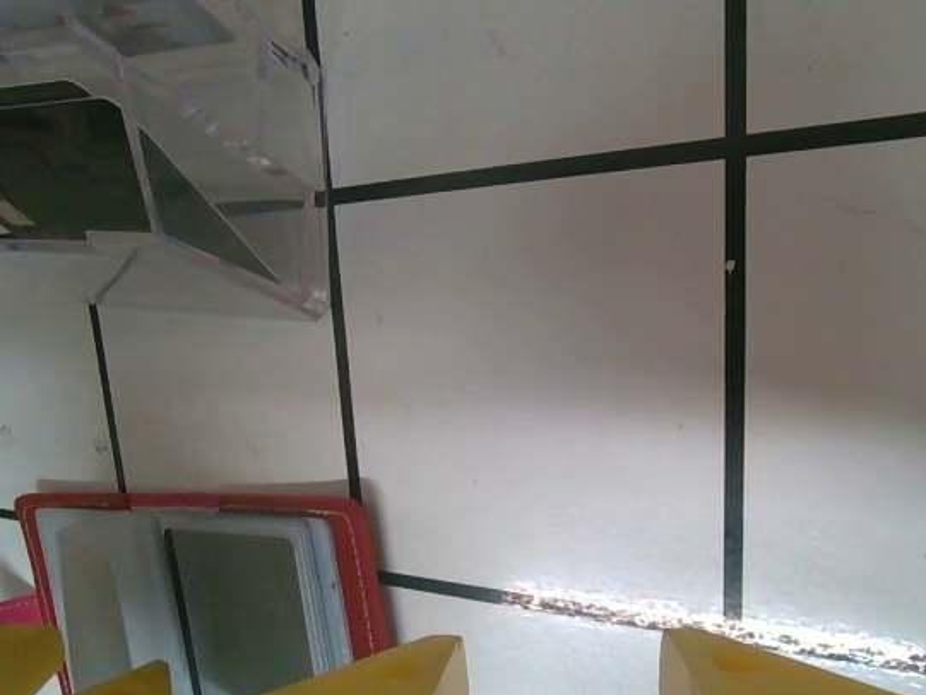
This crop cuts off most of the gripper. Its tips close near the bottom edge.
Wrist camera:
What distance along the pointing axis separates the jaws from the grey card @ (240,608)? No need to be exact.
About 8 centimetres
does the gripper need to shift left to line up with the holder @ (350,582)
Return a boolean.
True
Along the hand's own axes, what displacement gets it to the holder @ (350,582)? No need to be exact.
Left by 5 centimetres; down by 5 centimetres; forward by 7 centimetres
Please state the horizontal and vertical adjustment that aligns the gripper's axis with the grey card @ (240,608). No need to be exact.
Left by 9 centimetres; down by 6 centimetres
